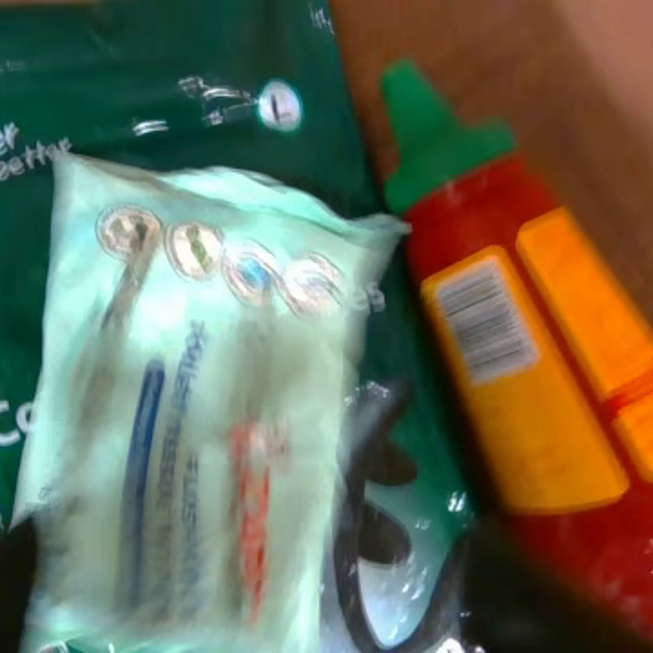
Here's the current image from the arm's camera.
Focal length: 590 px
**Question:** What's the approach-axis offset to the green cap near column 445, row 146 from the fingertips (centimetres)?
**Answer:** ~11.6cm

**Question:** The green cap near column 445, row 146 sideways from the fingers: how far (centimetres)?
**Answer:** 5.9cm to the right

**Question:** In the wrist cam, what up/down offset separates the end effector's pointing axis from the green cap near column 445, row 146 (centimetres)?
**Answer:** 4.6cm up

